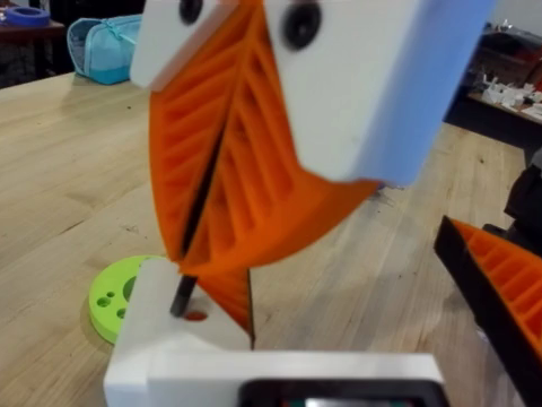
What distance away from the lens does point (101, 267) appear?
35.5 centimetres

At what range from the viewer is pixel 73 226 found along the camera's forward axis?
38.9cm

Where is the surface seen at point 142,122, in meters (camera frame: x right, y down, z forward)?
(-0.190, -0.120, 0.601)

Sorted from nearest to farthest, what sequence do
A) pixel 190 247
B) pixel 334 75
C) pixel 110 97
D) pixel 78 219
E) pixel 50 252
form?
pixel 334 75 < pixel 190 247 < pixel 50 252 < pixel 78 219 < pixel 110 97

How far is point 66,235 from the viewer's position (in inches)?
14.82

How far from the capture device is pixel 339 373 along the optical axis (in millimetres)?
73

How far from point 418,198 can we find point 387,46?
1.792 ft

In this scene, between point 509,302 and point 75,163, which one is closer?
point 509,302

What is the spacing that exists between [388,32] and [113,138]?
0.523 m

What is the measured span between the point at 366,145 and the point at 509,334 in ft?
0.199

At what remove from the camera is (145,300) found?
0.405 feet

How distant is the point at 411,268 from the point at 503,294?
1.196 feet

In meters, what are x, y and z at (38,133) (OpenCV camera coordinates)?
(-0.298, -0.089, 0.513)

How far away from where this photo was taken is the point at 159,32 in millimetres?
138

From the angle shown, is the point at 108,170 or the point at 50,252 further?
the point at 108,170

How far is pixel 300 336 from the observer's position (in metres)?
0.346

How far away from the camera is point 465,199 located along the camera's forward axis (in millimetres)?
624

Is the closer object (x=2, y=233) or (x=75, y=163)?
(x=2, y=233)

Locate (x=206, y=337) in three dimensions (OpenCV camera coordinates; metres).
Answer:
(-0.018, 0.037, 0.114)

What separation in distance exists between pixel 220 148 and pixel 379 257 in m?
0.365

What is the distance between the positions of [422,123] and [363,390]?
5.7 cm

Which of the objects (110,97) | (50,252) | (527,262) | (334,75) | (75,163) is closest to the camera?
(334,75)

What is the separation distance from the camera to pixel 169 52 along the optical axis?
0.132 m
